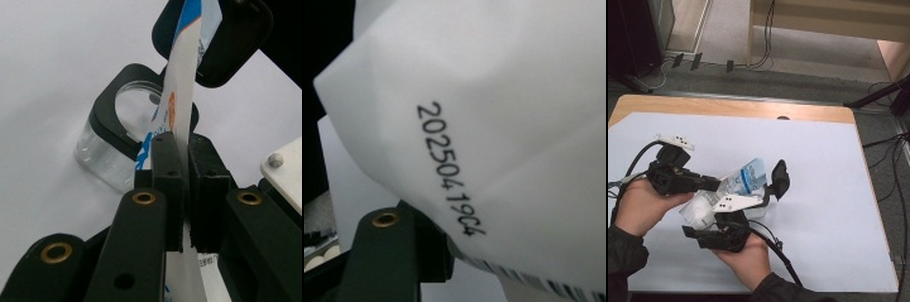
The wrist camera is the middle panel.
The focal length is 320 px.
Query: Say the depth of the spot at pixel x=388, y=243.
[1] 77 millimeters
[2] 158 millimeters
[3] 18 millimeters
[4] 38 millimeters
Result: [1]
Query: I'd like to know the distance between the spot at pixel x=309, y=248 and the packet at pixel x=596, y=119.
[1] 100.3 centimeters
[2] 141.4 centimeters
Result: [2]
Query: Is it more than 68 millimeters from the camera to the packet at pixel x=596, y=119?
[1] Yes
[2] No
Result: [2]
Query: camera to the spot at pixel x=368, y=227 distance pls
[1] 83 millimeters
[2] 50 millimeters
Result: [1]
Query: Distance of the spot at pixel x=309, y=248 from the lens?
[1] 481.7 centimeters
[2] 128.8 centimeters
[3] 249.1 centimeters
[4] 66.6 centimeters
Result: [2]
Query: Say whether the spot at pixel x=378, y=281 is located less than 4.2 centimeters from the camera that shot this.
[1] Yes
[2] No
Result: [2]
